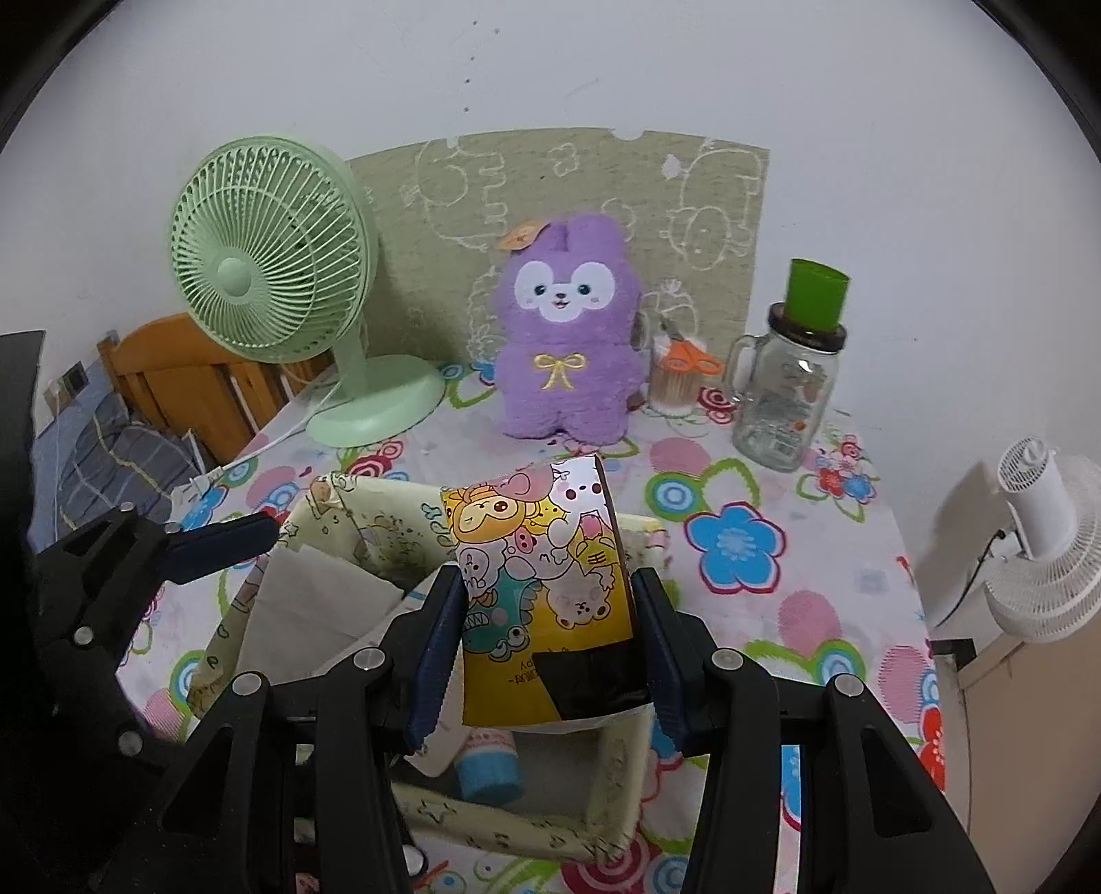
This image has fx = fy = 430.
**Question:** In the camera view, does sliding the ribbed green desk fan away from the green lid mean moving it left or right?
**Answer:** left

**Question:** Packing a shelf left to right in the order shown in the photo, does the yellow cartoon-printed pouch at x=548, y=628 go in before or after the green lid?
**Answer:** before

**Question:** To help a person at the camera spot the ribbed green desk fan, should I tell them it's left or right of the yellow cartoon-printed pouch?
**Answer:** left

